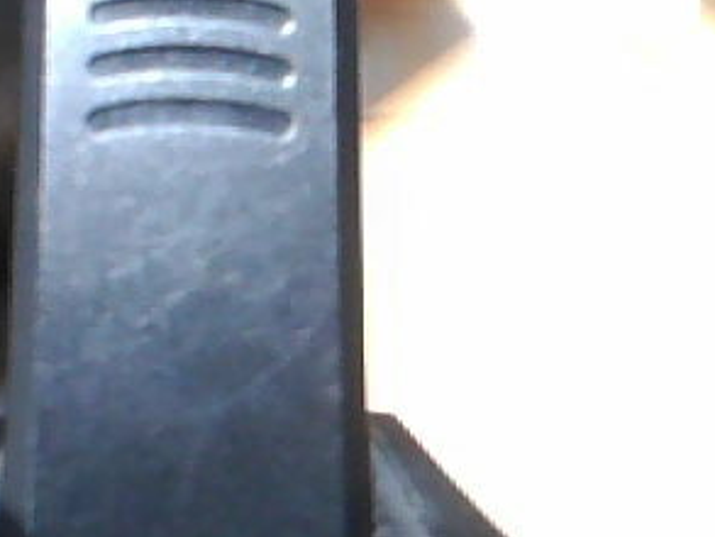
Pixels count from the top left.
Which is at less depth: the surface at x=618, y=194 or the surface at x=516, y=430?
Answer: the surface at x=516, y=430
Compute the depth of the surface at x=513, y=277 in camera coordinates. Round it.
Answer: 0.55 m
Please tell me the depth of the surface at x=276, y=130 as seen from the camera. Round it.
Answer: 0.10 m
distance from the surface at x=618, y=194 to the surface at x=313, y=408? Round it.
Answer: 0.50 m
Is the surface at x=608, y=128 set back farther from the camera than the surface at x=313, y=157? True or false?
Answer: true
